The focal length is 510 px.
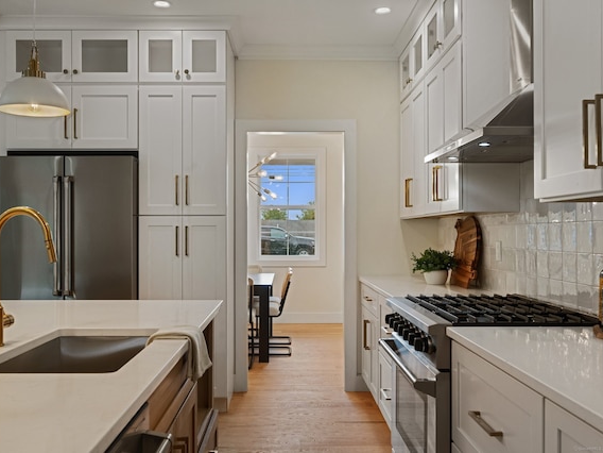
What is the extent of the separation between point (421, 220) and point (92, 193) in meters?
2.54

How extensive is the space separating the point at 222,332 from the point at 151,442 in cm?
254

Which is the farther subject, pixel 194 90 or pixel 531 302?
pixel 194 90

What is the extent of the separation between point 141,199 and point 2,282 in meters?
1.08

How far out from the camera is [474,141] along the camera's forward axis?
215 centimetres

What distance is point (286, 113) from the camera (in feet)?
13.8

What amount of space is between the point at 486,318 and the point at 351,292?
2228 millimetres

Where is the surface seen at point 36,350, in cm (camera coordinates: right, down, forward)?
(-90, 42, 173)

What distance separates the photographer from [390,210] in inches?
168

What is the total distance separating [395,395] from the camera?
8.59 ft

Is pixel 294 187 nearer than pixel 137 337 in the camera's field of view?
No

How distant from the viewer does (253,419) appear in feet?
11.7

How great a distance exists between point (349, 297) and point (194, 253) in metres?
1.34

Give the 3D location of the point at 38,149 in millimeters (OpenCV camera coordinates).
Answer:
(-1874, -549, 3626)

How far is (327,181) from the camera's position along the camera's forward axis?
720 cm

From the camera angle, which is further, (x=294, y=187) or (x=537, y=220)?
(x=294, y=187)

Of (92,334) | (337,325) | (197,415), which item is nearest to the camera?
(92,334)

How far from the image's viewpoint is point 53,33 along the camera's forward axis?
362cm

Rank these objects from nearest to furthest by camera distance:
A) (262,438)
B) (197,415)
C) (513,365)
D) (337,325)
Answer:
(513,365) < (197,415) < (262,438) < (337,325)

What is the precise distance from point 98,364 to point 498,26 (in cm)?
226

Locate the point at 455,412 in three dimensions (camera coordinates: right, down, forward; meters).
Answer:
(0.56, 0.67, 1.89)

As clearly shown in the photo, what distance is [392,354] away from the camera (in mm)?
2556

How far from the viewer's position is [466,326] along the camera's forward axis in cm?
196
